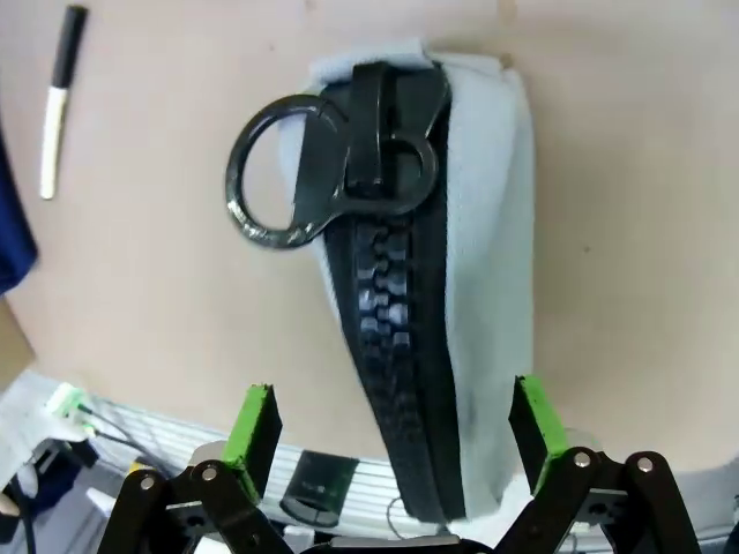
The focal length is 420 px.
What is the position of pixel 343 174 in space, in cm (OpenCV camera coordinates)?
(-0.6, -2.6, 9.5)

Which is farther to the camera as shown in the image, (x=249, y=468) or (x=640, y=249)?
(x=640, y=249)

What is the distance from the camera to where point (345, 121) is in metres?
0.10

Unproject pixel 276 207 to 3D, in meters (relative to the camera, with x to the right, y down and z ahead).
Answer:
(-0.046, -0.039, 0.203)

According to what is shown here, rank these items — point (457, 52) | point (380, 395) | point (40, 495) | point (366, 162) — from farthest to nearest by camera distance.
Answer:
point (40, 495) > point (457, 52) > point (380, 395) > point (366, 162)

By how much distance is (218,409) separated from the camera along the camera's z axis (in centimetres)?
31.6

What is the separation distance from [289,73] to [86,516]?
13.260ft

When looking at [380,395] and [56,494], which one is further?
[56,494]

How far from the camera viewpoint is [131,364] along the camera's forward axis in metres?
0.32

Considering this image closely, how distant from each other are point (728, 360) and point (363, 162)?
24.4 cm

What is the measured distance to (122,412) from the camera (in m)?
0.67

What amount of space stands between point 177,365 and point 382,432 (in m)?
0.23

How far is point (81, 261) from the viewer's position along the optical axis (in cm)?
26.6

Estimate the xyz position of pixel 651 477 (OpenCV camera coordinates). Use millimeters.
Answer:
(68, 46, 77)

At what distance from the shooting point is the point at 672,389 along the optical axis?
0.20 m

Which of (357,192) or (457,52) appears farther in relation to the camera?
(457,52)

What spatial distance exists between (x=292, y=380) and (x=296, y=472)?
0.30 metres

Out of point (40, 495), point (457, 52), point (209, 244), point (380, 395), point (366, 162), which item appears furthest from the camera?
point (40, 495)

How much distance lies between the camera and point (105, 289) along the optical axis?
0.898 ft

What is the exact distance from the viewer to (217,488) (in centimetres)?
8.9

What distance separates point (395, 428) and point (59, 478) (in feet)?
10.06

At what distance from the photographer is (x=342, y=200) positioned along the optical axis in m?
0.10

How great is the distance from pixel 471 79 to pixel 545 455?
97 millimetres
